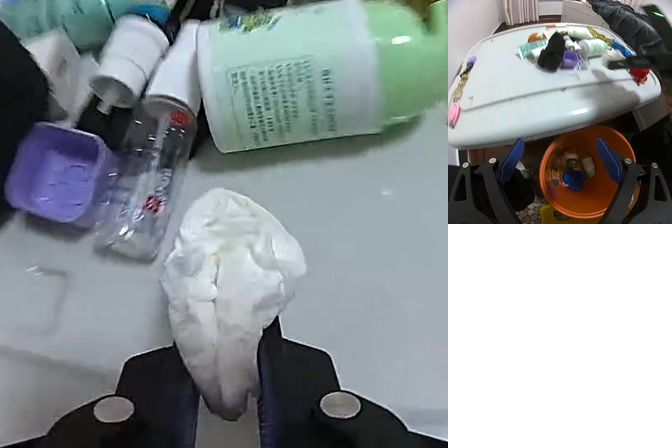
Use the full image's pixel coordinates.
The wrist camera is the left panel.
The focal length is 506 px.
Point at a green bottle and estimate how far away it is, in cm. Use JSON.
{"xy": [307, 82], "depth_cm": 15.2}
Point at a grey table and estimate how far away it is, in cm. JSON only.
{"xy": [389, 278], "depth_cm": 15.5}
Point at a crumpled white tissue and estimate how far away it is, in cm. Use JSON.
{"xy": [233, 278], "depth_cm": 9.6}
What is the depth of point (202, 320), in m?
0.091
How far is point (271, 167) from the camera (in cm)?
18.2
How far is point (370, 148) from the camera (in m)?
0.179
